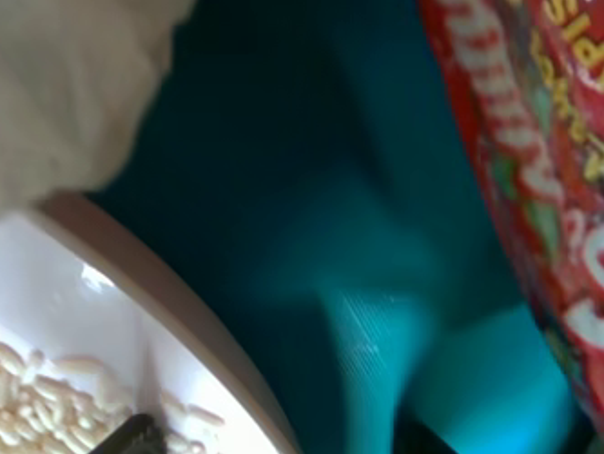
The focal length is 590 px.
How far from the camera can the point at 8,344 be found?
8.4 centimetres

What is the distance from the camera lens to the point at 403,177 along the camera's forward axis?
0.248 feet

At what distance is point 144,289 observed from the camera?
0.078m

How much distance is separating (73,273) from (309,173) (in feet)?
0.111

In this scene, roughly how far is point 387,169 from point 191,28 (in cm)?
2.9

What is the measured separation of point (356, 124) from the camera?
7.3 centimetres

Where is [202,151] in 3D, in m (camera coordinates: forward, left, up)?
(0.075, 0.013, 0.010)

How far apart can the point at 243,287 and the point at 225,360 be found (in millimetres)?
11

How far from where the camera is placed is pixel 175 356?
8.3 cm

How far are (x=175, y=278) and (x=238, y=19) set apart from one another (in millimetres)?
36

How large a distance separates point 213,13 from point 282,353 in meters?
0.049

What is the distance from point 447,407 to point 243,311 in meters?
0.036

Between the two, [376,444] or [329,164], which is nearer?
[329,164]

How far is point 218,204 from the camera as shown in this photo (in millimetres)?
78

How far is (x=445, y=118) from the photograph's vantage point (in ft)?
0.237

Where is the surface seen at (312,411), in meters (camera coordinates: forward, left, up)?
(0.094, -0.002, -0.030)

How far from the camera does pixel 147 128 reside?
0.243ft

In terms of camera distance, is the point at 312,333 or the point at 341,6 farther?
the point at 312,333

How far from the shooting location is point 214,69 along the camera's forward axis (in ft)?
0.231

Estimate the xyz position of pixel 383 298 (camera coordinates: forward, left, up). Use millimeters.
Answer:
(84, -11, -10)
